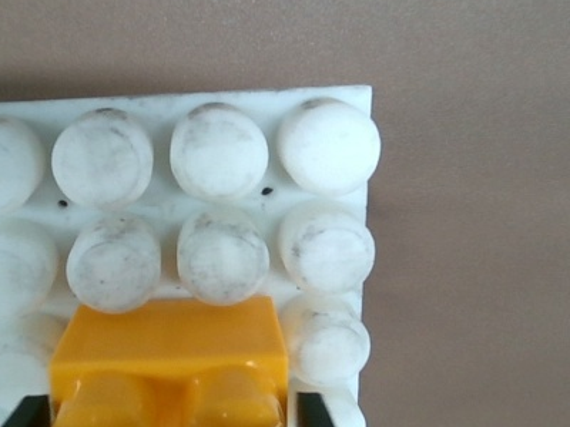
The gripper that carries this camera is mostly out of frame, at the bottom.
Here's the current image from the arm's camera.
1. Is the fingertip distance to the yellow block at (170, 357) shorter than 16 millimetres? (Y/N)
N.
